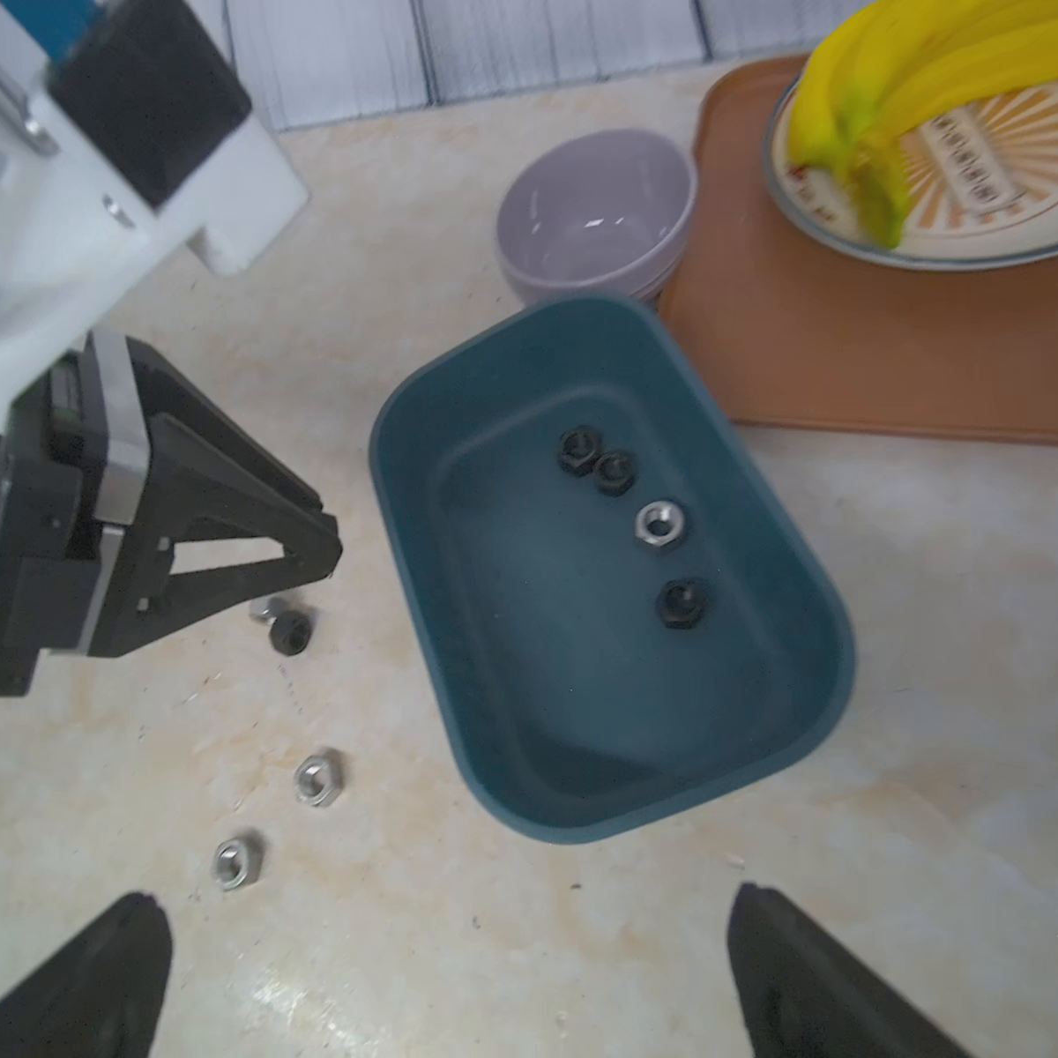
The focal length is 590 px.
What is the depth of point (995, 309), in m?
0.297
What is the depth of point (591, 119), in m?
0.447
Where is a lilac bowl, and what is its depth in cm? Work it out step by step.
Location: (598, 211)
Edges: (497, 215), (691, 216)
Size in pixels = sqrt((691 - 497)**2 + (216 - 215)**2) = 194 px
Actual size ~ 11.4 cm
Depth = focal length * actual size / size in pixels = 590 * 11.4 / 194 = 34.7 cm
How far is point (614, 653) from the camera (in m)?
0.301
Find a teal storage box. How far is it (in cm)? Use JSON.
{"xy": [606, 680], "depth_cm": 29.8}
